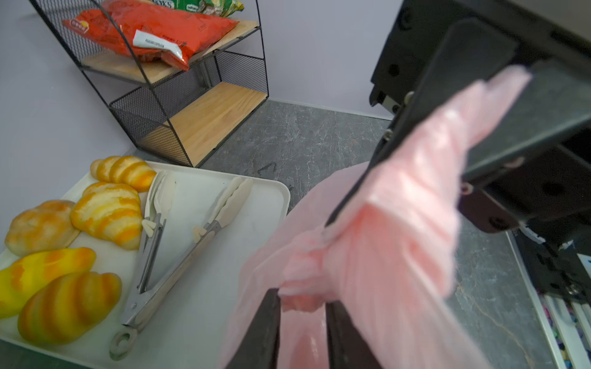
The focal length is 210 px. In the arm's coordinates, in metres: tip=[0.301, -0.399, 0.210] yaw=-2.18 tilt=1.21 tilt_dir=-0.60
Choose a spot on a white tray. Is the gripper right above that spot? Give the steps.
White tray: pixel (179, 341)
Going straight down, the gripper lands at: (297, 301)
Gap right in the image: about -0.140 m
Gap up in the image: about 0.011 m, ignoring height (the point only appears below the landing spot because of the viewpoint)
Image right, in the arm's axes = (cos(yaw), sin(yaw)) = (cos(-2.18), sin(-2.18)) = (-0.572, -0.820)
Image up, in the arm's axes = (-sin(yaw), cos(yaw)) = (0.820, -0.572)
Move = gap right * image right + gap up * image up = -0.140 * (-0.572, -0.820) + 0.011 * (0.820, -0.572) = (0.089, 0.109) m
New position = tip + move = (0.301, -0.399) + (0.089, 0.109) = (0.390, -0.290) m
Length of the move = sqrt(0.089^2 + 0.109^2) = 0.141 m
Lined up (within 0.02 m)? 0.141 >= 0.02, so no
